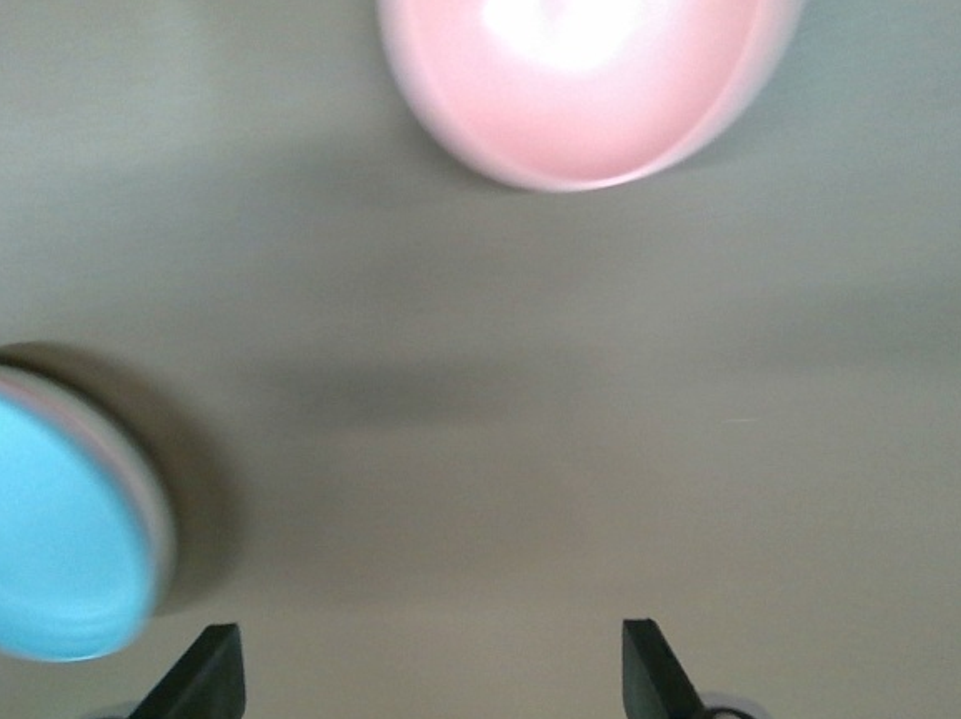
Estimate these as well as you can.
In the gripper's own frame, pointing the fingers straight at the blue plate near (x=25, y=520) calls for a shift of 26.6 cm left and 4.4 cm down.
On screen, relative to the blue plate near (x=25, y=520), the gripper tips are lower.
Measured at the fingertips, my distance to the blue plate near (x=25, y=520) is 35.4 cm.
